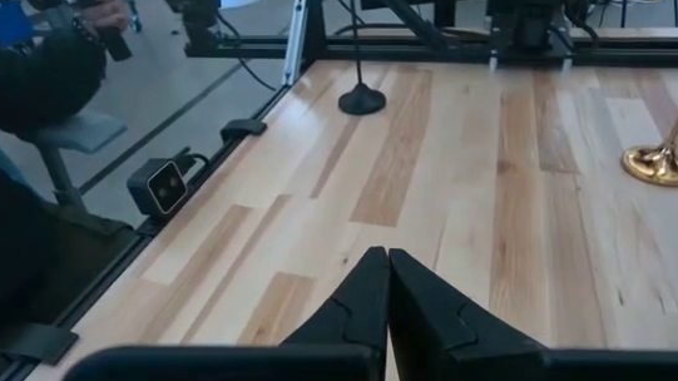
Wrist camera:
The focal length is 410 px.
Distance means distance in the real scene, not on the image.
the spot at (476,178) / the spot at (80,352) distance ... 38 cm.
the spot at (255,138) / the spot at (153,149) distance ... 163 cm.
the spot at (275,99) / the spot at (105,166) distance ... 161 cm.
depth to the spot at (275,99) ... 61 cm.
